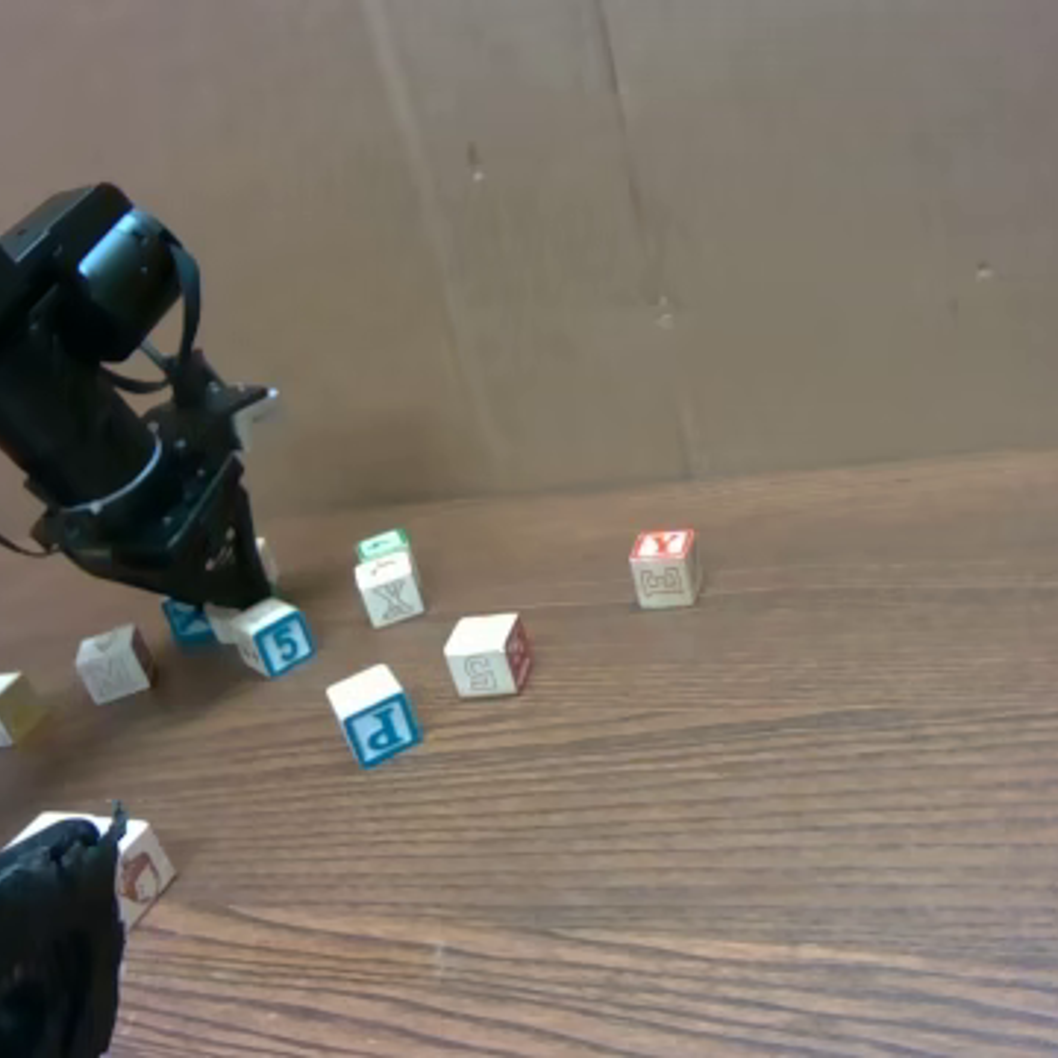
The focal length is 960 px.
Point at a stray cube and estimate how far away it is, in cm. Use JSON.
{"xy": [665, 562], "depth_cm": 49.3}
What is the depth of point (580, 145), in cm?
57.3
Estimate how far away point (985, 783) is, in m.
0.345
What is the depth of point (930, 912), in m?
0.301
